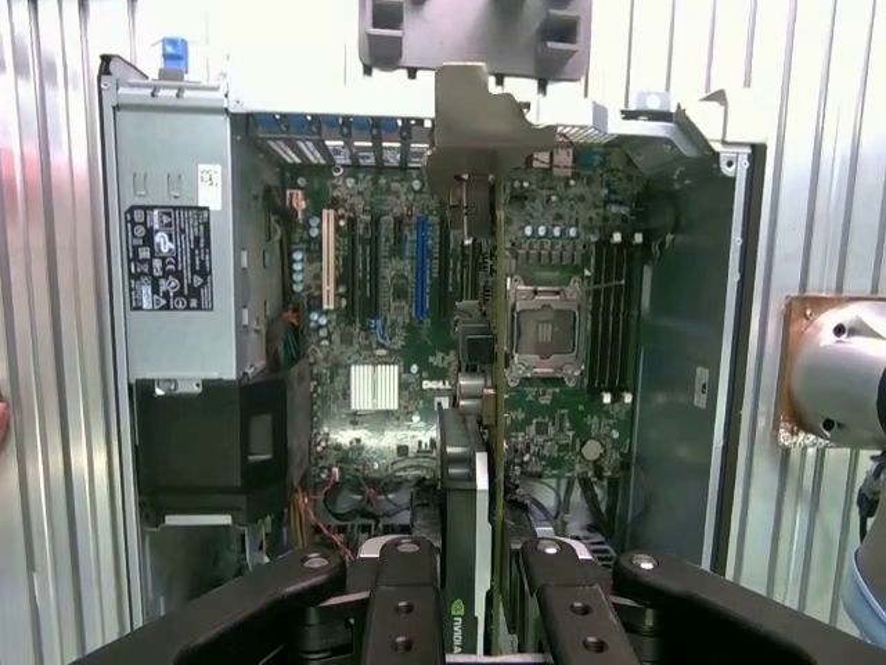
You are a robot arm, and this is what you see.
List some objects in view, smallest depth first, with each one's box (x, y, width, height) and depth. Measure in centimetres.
blue plastic clip: [289, 114, 22, 19], 35.8 cm
blue plastic clip: [352, 116, 19, 16], 35.8 cm
green motherboard: [285, 150, 359, 336], 48.9 cm
white heatsink: [350, 364, 50, 47], 49.9 cm

